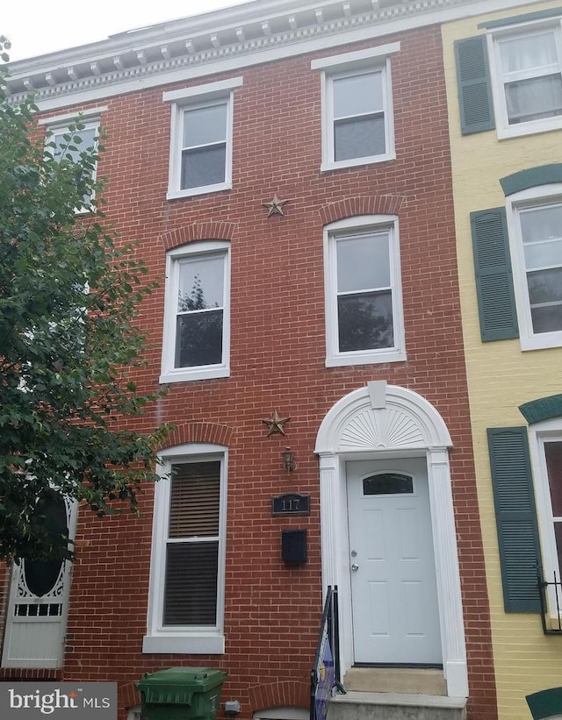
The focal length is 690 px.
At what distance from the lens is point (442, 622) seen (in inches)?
284

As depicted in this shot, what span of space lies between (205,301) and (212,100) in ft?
11.0

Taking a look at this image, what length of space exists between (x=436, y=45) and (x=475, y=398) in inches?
199

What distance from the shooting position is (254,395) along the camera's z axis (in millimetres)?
8719

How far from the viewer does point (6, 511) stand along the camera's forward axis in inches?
250

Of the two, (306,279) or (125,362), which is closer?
(125,362)

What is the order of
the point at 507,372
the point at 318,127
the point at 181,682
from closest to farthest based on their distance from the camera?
the point at 181,682
the point at 507,372
the point at 318,127

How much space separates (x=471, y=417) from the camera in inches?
309

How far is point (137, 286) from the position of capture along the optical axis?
32.3ft

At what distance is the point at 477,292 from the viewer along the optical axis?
8258 mm

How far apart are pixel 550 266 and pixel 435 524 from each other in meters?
3.38

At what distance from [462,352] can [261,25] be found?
5.83 meters

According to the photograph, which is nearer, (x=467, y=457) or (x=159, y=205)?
(x=467, y=457)

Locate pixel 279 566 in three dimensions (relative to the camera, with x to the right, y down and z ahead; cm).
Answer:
(-2, 240, 796)

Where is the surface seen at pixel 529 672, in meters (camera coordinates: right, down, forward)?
(2.50, 3.14, 6.89)

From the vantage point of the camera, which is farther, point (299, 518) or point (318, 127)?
point (318, 127)

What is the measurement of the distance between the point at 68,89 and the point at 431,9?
5.89 m

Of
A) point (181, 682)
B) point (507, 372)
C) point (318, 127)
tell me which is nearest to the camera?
point (181, 682)

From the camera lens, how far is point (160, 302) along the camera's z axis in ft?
31.5

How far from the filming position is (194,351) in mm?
9406

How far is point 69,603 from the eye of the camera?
28.1 feet

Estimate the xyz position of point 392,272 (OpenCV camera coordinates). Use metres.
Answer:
(1.43, -1.13, 8.83)

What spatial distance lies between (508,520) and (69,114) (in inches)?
356
